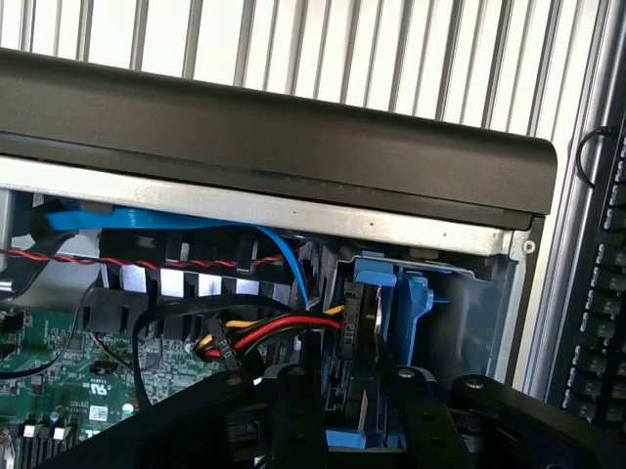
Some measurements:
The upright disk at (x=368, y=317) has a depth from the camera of 6.5 inches.
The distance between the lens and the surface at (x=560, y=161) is 12.8 inches.
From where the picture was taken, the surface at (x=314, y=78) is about 12.0 inches away.
